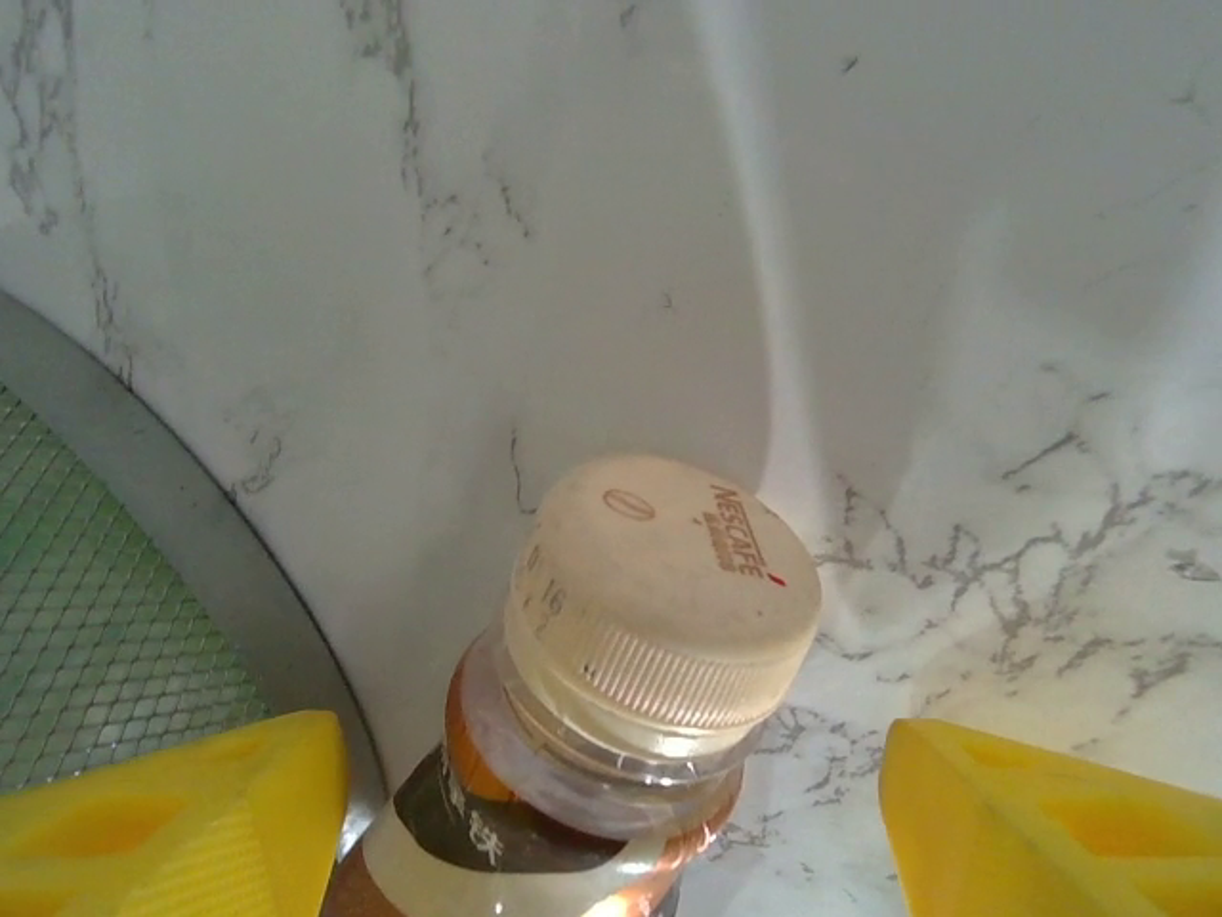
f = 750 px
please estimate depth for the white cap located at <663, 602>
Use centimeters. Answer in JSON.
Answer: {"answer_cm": 7.1}
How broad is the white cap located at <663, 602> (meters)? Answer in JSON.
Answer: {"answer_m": 0.030}
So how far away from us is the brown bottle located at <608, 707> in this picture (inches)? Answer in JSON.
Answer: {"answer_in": 2.8}
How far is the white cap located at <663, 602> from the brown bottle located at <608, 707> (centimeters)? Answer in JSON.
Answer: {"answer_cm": 1.2}
